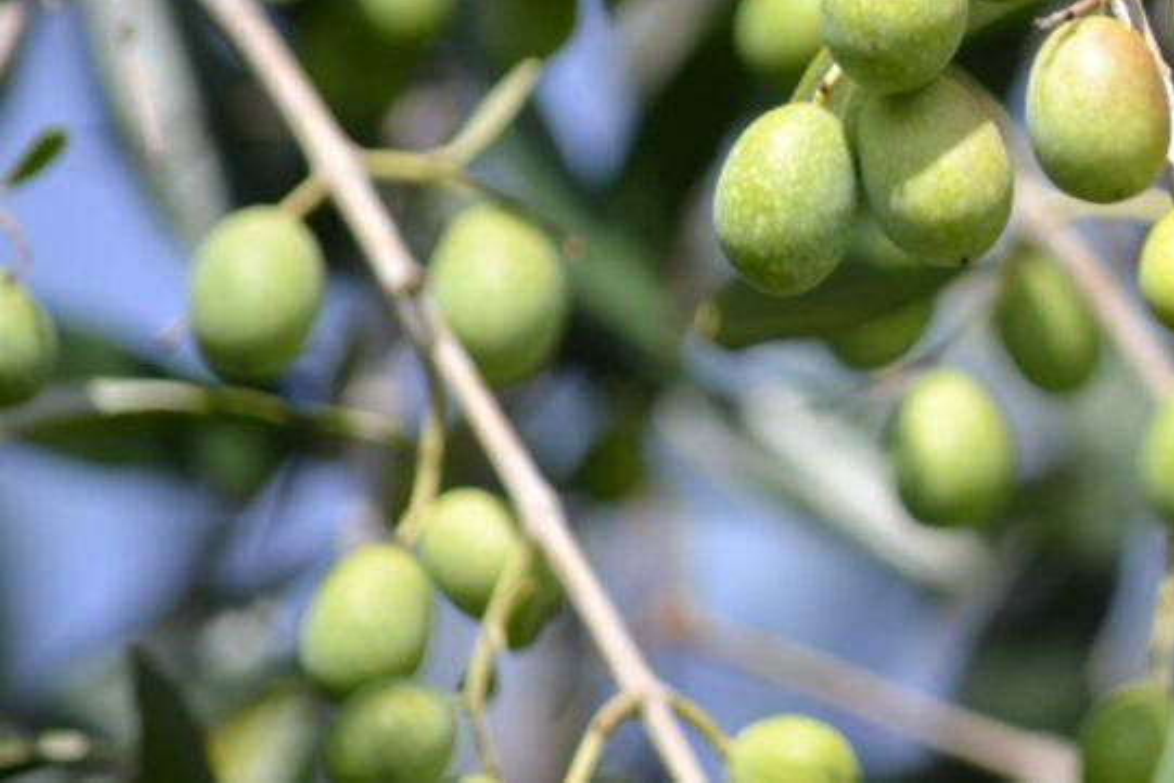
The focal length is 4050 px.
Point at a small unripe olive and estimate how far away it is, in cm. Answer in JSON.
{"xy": [788, 200], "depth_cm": 42.8}
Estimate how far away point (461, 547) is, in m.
0.541
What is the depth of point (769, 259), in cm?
43.3
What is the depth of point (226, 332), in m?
0.564
